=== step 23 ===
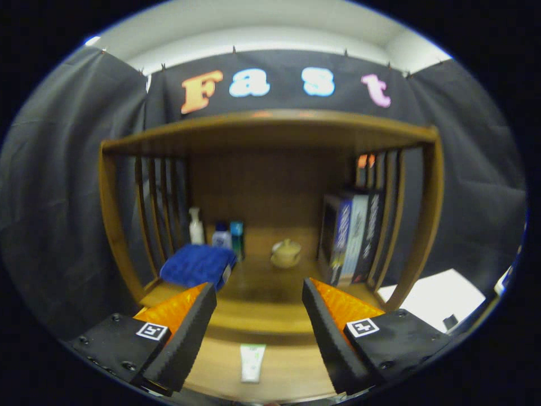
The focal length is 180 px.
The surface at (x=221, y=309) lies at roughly 33.5cm from the camera.
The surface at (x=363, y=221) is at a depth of 40.1cm.
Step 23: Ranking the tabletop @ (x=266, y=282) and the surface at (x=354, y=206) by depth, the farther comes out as the tabletop @ (x=266, y=282).
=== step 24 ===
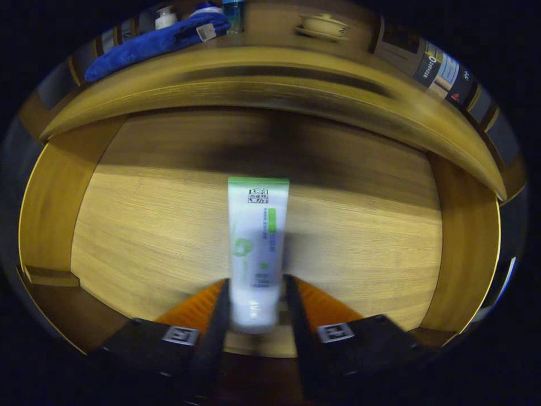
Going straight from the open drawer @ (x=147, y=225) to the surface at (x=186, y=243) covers 4.7cm.
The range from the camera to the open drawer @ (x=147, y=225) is 14.8cm.
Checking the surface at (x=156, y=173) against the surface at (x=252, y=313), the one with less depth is the surface at (x=252, y=313).
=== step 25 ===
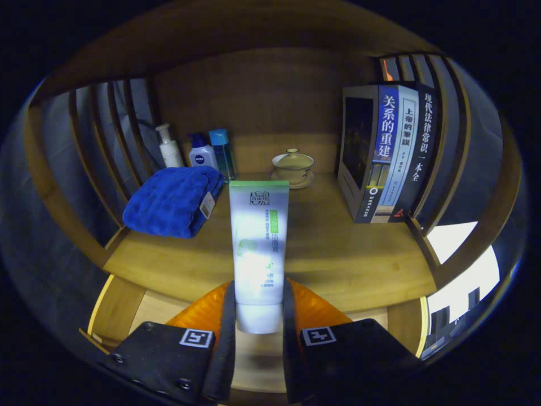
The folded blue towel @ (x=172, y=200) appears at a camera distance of 28.9cm.
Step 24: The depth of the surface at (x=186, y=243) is 14.7cm.
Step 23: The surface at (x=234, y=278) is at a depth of 47.2cm.
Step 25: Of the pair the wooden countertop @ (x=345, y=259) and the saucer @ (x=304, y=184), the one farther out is the saucer.
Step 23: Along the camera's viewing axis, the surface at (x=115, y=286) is 66.3cm out.
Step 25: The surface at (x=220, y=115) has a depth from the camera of 37.7cm.
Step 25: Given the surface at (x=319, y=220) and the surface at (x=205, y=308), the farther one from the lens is the surface at (x=319, y=220).
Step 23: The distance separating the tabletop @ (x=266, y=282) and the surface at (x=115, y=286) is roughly 94.0cm.
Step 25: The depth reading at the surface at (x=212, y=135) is 35.0cm.
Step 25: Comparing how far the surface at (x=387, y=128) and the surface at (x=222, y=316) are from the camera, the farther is the surface at (x=387, y=128).
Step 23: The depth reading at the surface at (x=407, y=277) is 23.3cm.
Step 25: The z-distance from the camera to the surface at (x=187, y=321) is 7.0cm.
